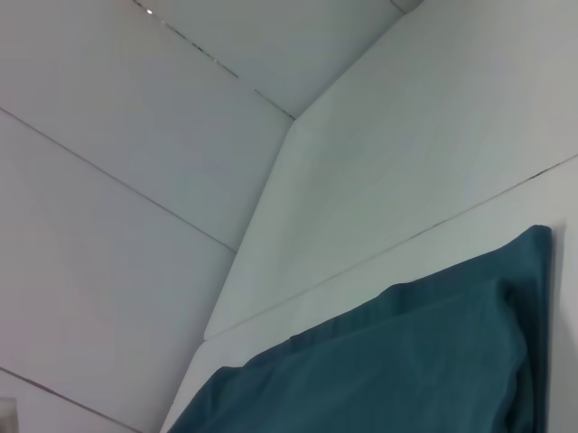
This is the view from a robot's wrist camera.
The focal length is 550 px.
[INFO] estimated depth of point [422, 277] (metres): 0.51
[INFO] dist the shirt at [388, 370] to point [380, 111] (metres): 0.48
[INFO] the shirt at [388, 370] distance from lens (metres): 0.47
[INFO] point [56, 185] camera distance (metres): 0.96
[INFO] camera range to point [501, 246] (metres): 0.44
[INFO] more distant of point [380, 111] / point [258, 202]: point [258, 202]
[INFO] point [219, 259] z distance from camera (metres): 1.08
